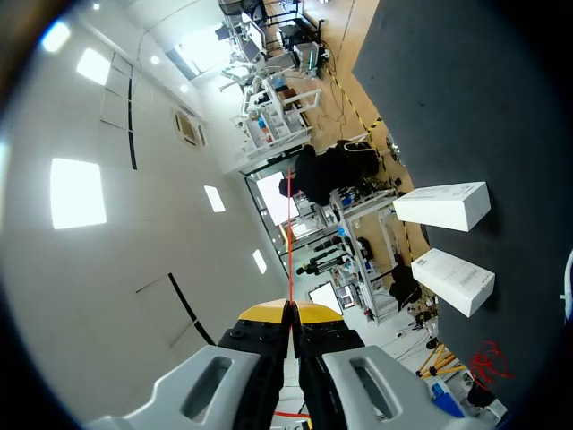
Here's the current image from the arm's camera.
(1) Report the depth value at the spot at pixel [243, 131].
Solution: 4.3 m.
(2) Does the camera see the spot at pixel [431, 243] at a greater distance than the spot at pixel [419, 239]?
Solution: No.
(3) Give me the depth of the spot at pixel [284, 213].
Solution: 2.4 m.
